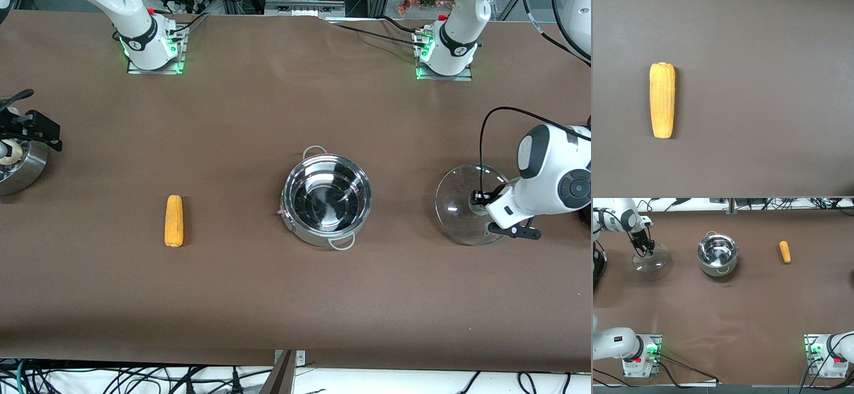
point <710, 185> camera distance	0.577 m
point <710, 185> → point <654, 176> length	0.128 m
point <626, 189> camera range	0.580 m
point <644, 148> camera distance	0.575 m
